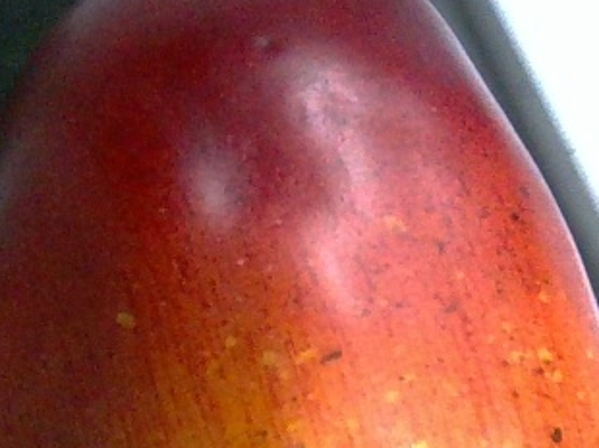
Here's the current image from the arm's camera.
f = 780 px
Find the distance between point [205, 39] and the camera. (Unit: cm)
7.0
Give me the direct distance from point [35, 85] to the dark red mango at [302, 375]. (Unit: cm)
3.9
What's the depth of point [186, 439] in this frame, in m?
0.057
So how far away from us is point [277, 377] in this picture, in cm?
5.8
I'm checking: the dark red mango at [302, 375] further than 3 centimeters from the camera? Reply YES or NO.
YES
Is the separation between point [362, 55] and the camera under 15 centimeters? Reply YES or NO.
YES
